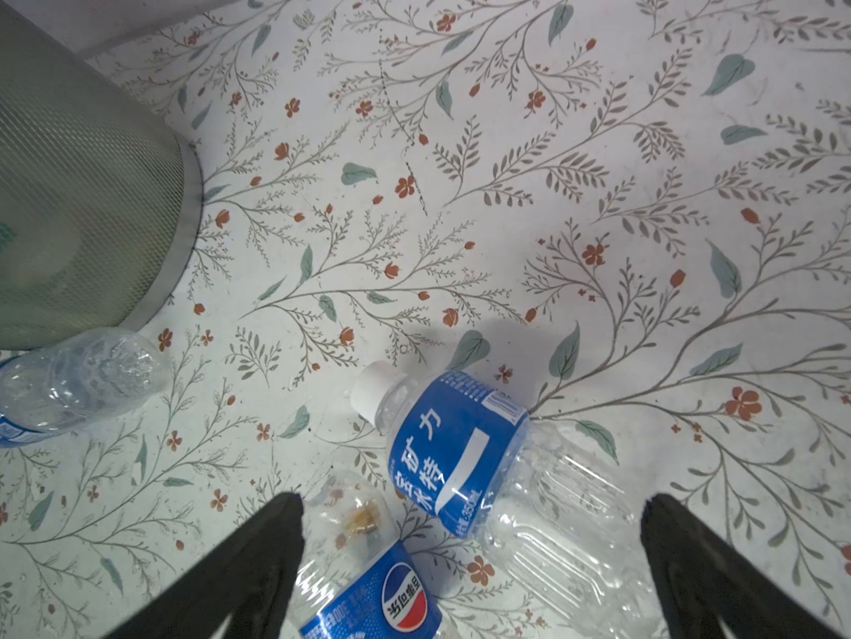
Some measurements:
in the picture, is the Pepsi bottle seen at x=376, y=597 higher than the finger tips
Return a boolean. false
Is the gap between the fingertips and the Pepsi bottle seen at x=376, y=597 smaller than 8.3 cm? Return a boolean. false
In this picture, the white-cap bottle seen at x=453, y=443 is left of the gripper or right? left
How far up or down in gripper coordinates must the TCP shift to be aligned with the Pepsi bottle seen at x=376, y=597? down 9.6 cm
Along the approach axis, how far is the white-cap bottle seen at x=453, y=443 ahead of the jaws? 5.4 cm
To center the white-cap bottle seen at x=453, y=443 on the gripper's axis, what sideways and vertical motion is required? left 1.0 cm, then down 3.0 cm
